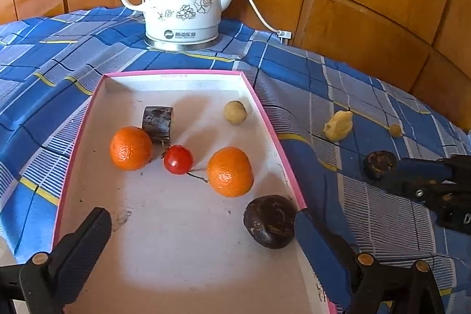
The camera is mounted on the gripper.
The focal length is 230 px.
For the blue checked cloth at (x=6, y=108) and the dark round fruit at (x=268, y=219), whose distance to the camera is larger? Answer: the blue checked cloth
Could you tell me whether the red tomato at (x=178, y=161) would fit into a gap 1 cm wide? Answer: no
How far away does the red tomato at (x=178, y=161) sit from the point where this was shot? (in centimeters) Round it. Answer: 20 cm
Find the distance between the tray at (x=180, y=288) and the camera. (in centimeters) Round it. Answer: 14 cm
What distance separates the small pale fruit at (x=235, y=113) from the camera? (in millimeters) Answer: 253 mm
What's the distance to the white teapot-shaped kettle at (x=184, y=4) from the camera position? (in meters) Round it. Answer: 0.34 m
